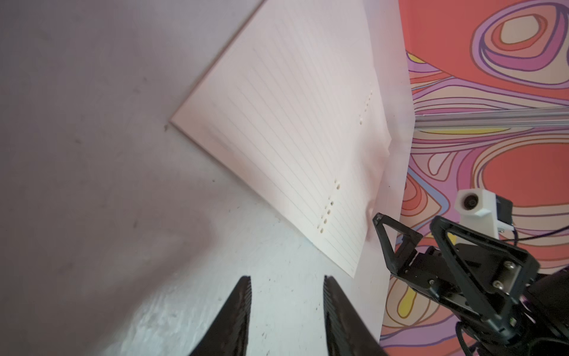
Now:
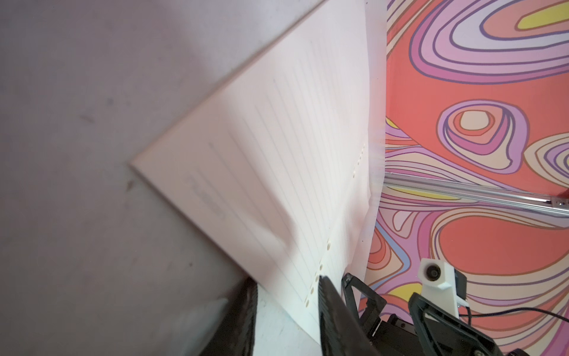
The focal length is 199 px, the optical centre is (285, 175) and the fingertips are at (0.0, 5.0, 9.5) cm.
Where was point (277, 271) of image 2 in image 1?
[280, 194]
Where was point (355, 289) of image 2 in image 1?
[387, 227]
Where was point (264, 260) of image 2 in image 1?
[269, 184]
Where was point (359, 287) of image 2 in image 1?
[391, 224]
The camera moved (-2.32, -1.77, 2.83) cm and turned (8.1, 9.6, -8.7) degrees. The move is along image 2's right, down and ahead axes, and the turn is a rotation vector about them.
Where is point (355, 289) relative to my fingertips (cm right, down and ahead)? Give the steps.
Same point in image 1: (387, 227)
Lens distortion: small, but non-square pixels can throw off triangulation
Estimated depth: about 29.1 cm
Right of the camera: about 10.2 cm
Down from the camera: about 15.7 cm
From the fingertips = (right, down, depth) - fingertips = (10.2, 15.7, 29.1) - (0.0, 5.0, 9.5) = (10.2, 10.7, 19.6) cm
Between the fingers? no
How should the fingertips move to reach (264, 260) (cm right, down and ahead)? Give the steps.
Same point in image 1: (269, 184)
Lens distortion: small, but non-square pixels can throw off triangulation
Estimated depth: about 9.7 cm
Right of the camera: about -1.0 cm
Down from the camera: about 3.9 cm
From the fingertips = (right, down, depth) - fingertips = (-1.0, 3.9, 9.7) - (0.0, 5.0, 9.5) = (-1.0, -1.1, 0.2) cm
Between the fingers? maybe
